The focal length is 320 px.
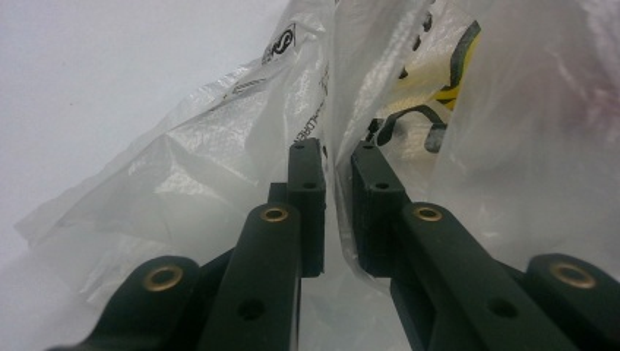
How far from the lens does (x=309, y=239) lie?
0.082 metres

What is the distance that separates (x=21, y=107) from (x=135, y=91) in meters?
0.052

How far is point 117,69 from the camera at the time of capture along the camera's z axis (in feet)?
0.602

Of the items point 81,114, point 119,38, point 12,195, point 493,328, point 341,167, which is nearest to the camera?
point 493,328

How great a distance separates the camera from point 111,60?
0.614 ft

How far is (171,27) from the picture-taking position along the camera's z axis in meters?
0.214

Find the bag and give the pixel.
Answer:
[221,167]

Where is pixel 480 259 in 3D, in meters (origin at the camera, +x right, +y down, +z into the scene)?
(0.033, 0.016, 0.061)

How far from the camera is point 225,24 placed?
22.6cm

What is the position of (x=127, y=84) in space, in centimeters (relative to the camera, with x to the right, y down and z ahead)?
(-10.3, -5.2, 17.8)

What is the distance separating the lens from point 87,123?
0.159 m

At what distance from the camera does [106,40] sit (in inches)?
7.76

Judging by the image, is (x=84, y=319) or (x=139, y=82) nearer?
(x=84, y=319)

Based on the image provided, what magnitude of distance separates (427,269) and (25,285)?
13.8 cm

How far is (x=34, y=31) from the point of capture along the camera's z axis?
0.192 m

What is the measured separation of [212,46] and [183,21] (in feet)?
0.112

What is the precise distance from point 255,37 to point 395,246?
0.192m

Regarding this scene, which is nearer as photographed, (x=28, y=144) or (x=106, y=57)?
(x=28, y=144)
